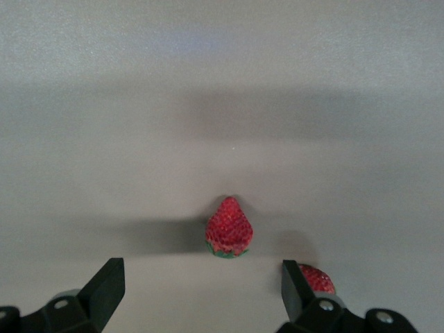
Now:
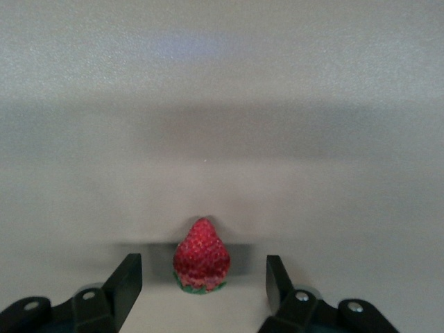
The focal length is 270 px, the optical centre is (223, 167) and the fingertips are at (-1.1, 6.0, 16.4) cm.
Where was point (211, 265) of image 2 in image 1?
[239, 234]
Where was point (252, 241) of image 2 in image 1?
[269, 216]
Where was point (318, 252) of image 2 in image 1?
[325, 227]
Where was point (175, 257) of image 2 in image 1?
[207, 228]
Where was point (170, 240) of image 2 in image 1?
[201, 214]
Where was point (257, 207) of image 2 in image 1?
[275, 188]
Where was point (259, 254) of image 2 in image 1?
[275, 228]
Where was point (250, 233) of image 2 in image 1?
[268, 209]
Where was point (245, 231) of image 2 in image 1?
[265, 208]
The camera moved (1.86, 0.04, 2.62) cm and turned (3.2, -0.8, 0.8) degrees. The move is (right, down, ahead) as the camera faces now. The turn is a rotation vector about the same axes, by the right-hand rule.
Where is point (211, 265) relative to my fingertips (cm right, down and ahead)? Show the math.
In image 1: (239, 234)
Lens distortion: small
Without the rotation = (239, 234) rotated by (-3.2, 0.8, -0.8) degrees = (244, 250)
Parallax in x = 244 - 211 = 33 px
Pixels from centre = 244 - 223 = 21 px
Depth = (focal length * move right - pixels from centre * move ahead) / parallax = (270 * 1.86 - 21 * 2.62) / 33 = (502.2 - 55.02) / 33 = 447.18 / 33 = 13.6 cm
Right of the camera = (x - centre x) * depth / focal length = (211 - 223) * 13.6 / 270 = -0.6 cm
Down from the camera = (y - centre y) * depth / focal length = (265 - 167) * 13.6 / 270 = 4.9 cm
Offset = (right, down, depth) - fingertips = (-0.6, 4.9, 13.6) - (-1.1, 6.0, 16.4) = (0.5, -1.1, -2.8) cm
Between the fingers? maybe
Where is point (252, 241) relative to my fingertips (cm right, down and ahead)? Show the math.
In image 1: (269, 216)
Lens distortion: small
Without the rotation = (269, 216) rotated by (-3.2, 0.8, -0.8) degrees = (274, 231)
Parallax in x = 274 - 252 = 22 px
Pixels from centre = 274 - 223 = 51 px
Depth = (focal length * move right - pixels from centre * move ahead) / parallax = (270 * 1.86 - 51 * 2.62) / 22 = (502.2 - 133.62) / 22 = 368.58 / 22 = 16.8 cm
Right of the camera = (x - centre x) * depth / focal length = (252 - 223) * 16.8 / 270 = 1.8 cm
Down from the camera = (y - centre y) * depth / focal length = (241 - 167) * 16.8 / 270 = 4.6 cm
Offset = (right, down, depth) - fingertips = (1.8, 4.6, 16.8) - (-1.1, 6.0, 16.4) = (2.9, -1.4, 0.4) cm
Between the fingers? maybe
